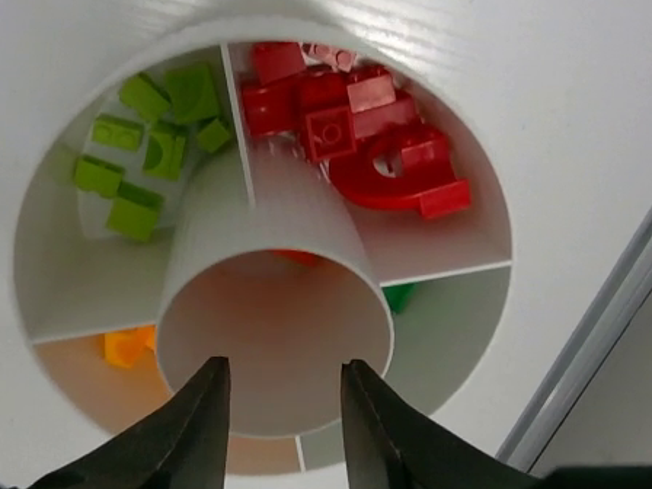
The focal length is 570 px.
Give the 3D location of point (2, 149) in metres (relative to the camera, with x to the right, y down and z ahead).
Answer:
(-0.131, -0.039, 0.226)

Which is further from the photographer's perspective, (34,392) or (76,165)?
(34,392)

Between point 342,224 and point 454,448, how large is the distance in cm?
9.1

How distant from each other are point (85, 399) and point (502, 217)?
0.469 ft

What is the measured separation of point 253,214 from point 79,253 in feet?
0.300

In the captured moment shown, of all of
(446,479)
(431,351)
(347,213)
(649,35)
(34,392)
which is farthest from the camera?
(34,392)

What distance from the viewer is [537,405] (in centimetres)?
33.9

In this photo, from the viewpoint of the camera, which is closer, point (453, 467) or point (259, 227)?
point (453, 467)

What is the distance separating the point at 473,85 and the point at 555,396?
19.8 cm

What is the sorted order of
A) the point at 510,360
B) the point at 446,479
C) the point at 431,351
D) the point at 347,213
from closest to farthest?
the point at 446,479
the point at 347,213
the point at 431,351
the point at 510,360

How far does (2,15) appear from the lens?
0.205 metres

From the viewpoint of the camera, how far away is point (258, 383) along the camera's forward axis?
0.175m

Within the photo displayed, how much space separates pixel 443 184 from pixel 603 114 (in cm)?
11.6

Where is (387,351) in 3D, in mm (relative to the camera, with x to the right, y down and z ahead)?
(16, 29, 153)

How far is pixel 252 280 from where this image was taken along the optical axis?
0.743 feet

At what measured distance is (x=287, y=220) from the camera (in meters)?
0.147

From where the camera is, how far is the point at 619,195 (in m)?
0.277

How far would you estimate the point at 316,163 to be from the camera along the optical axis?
0.199 metres

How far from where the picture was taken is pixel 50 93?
21.9 cm

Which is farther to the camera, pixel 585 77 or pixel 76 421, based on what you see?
pixel 76 421

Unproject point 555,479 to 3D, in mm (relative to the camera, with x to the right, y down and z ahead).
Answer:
(16, 16, 38)

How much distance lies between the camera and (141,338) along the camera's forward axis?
0.208 metres

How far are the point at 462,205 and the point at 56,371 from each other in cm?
13.8
